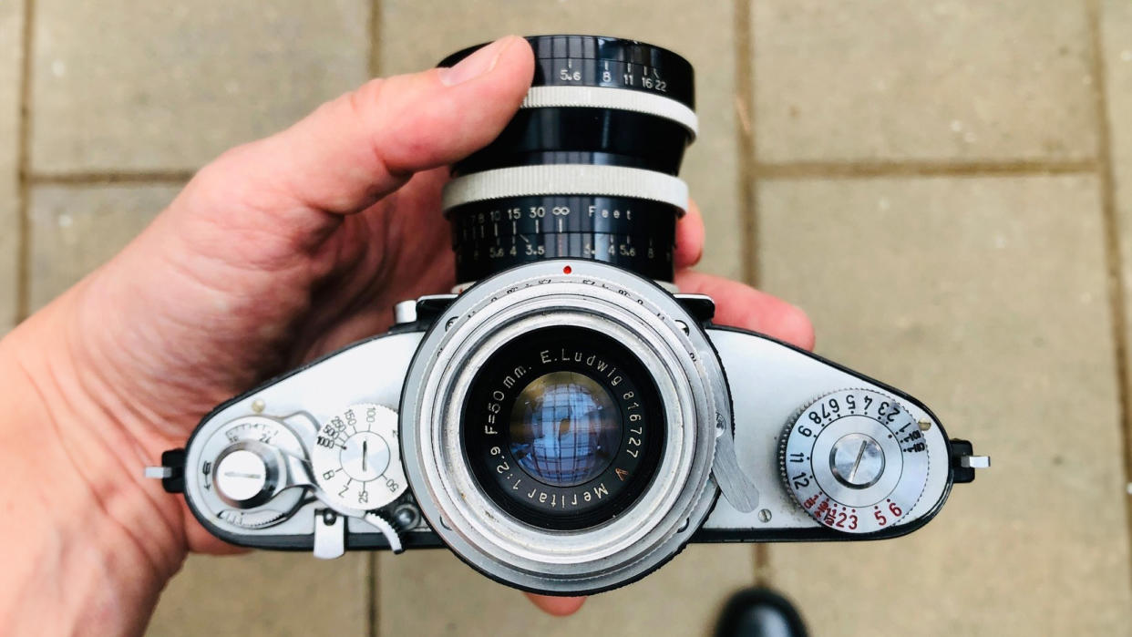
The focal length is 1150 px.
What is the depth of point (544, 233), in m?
0.204
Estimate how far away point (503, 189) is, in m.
0.206
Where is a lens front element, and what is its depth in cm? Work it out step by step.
Position in the image: (562, 429)
Opposite edges: (542, 329), (583, 526)
Size in pixels = √((583 − 542)² + (526 − 329)²) = 201 px
Actual size ≈ 3.4 cm
Distance from the camera = focal length × actual size ÷ size in pixels = 1150 × 3.4 ÷ 201 = 19.5 cm
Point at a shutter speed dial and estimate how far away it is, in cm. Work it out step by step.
Position in the image: (855, 460)
Opposite edges: (784, 432), (922, 488)
Size in pixels = √((922 − 784)² + (488 − 432)²) = 149 px
Actual size ≈ 2.6 cm
Distance from the camera = focal length × actual size ÷ size in pixels = 1150 × 2.6 ÷ 149 = 20.1 cm
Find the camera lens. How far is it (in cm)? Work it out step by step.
Position in the image: (581, 162)
Opposite edges: (461, 282), (683, 57)
Size in pixels = √((683 − 461)² + (282 − 57)²) = 316 px
Actual size ≈ 5.7 cm
Distance from the camera = focal length × actual size ÷ size in pixels = 1150 × 5.7 ÷ 316 = 20.7 cm
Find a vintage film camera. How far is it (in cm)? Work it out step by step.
Position in the image: (566, 380)
Opposite edges: (148, 471), (968, 443)
Size in pixels = √((968 − 148)² + (471 − 443)²) = 820 px
Actual size ≈ 14.1 cm
Distance from the camera = focal length × actual size ÷ size in pixels = 1150 × 14.1 ÷ 820 = 19.8 cm
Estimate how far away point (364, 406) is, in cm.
19.9
